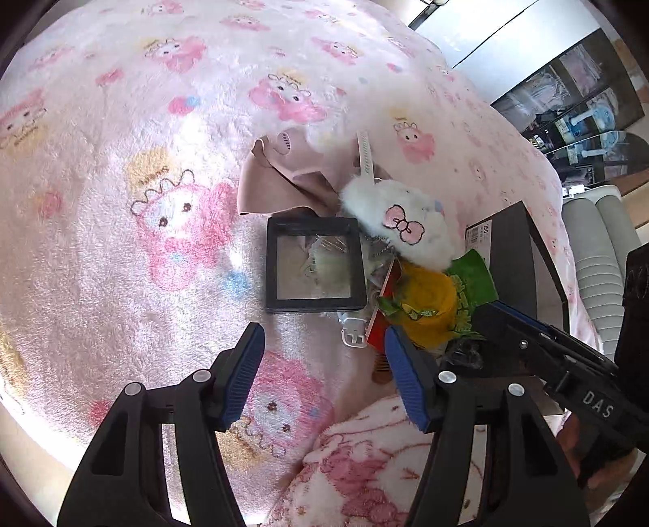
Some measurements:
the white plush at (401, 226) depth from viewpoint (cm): 18.3
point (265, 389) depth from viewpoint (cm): 15.2
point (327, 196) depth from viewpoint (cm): 21.0
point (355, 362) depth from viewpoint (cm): 19.0
